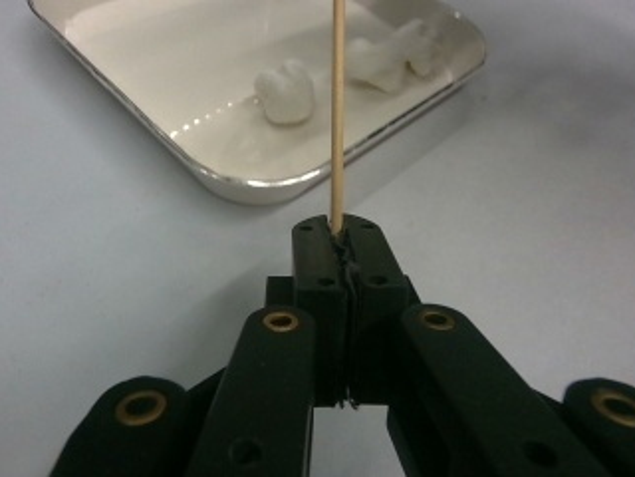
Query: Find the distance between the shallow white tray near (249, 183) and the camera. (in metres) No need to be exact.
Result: 0.13 m
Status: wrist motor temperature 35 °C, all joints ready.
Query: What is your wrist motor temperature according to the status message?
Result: 35 °C
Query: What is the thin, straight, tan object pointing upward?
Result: A wooden stick
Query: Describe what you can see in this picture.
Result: A black gripper holds a thin wooden stick in front of a shallow white tray with some soft-looking white lumps in it, on a pale surface.
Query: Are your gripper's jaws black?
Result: Yes, your gripper's jaws are black.
